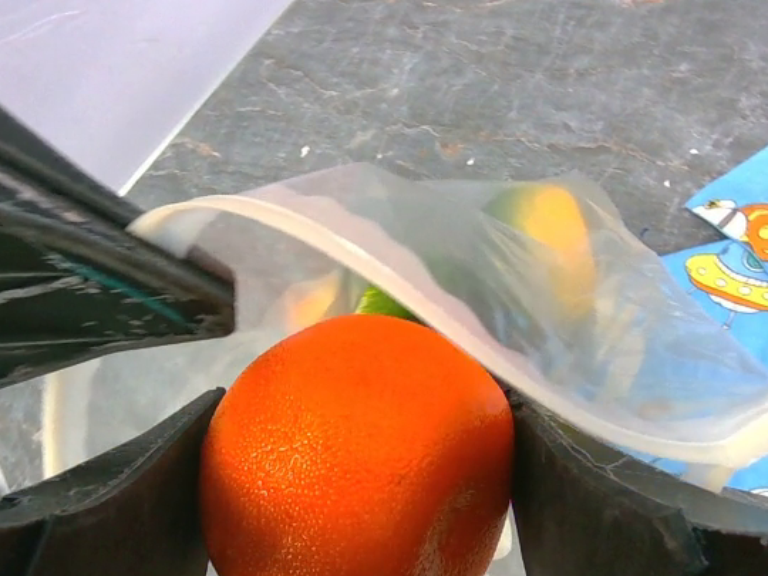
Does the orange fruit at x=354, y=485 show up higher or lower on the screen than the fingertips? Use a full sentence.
The orange fruit at x=354, y=485 is lower in the picture.
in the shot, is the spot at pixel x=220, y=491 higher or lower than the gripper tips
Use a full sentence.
In the shot, the spot at pixel x=220, y=491 appears lower than the gripper tips.
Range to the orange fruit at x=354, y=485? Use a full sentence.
Looking through the camera, the orange fruit at x=354, y=485 is about 91 millimeters away.
